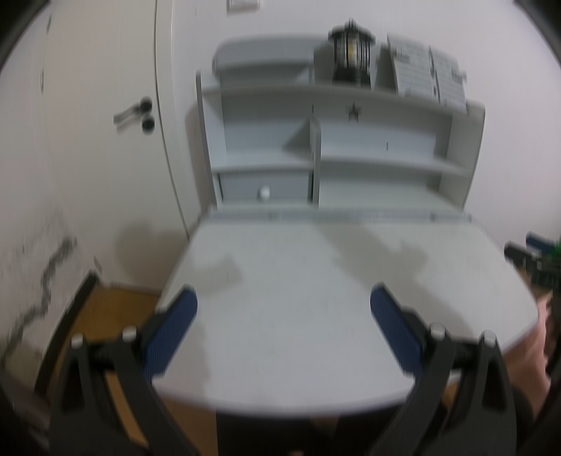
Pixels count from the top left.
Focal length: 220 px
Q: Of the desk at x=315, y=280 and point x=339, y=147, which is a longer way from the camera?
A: point x=339, y=147
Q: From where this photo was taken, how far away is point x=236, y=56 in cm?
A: around 37.0 cm
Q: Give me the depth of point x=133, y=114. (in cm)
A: around 52.7 cm
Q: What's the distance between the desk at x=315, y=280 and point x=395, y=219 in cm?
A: around 28.0 cm
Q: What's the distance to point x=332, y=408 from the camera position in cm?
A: around 17.1 cm
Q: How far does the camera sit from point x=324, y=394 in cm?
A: around 18.6 cm
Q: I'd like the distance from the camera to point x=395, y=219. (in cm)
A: around 47.0 cm
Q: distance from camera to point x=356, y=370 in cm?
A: around 20.7 cm
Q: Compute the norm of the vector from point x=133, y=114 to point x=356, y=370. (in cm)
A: around 87.1 cm
